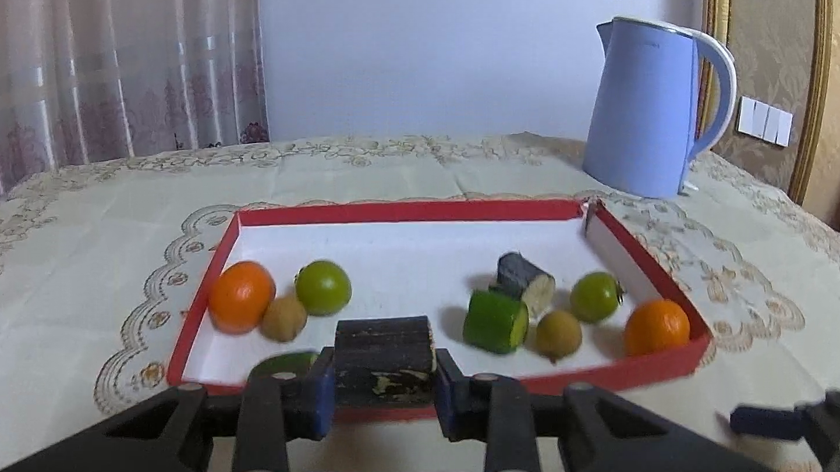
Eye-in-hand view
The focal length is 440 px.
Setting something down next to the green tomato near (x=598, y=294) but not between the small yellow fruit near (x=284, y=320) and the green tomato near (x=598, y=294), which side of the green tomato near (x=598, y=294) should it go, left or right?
right
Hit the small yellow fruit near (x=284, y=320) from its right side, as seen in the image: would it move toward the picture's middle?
no
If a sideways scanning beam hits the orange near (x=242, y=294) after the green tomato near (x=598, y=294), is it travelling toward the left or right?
left
